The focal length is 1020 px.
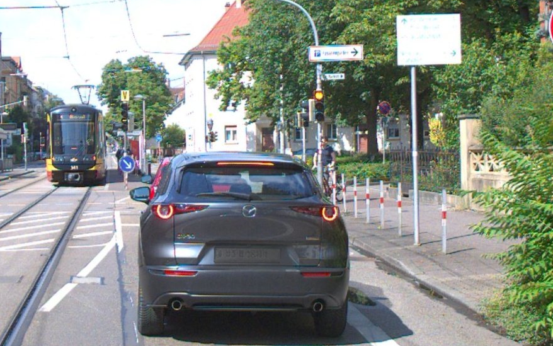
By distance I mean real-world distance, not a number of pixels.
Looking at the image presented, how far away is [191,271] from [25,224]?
47.1 ft

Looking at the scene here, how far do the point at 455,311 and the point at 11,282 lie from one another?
16.6 feet

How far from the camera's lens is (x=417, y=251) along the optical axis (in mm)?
15548

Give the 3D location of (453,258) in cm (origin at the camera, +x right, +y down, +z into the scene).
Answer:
(247, 114, 1448)

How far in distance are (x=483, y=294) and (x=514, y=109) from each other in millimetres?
9731

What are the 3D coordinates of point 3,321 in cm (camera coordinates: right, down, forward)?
(-250, 129, 920)

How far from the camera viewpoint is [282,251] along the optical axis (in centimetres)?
828

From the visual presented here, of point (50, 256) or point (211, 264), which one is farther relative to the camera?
point (50, 256)

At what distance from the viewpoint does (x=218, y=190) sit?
815cm

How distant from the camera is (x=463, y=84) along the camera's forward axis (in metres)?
24.1

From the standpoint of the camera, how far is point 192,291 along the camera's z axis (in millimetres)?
8027

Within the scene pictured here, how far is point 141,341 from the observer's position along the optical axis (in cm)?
832

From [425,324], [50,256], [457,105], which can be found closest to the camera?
[425,324]

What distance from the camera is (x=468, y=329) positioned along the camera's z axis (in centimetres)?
957

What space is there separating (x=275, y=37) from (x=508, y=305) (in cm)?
3875

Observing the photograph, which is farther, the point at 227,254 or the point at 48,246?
the point at 48,246

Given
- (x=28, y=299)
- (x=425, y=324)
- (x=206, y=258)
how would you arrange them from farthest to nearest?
(x=28, y=299) > (x=425, y=324) > (x=206, y=258)

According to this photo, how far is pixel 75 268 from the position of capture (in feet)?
43.5

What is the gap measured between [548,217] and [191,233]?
309 centimetres

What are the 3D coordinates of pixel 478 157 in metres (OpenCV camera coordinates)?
(4.46, -0.34, 22.97)

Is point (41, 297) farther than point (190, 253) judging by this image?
Yes

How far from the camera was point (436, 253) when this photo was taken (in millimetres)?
14958

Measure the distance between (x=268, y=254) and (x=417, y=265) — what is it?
6.45m
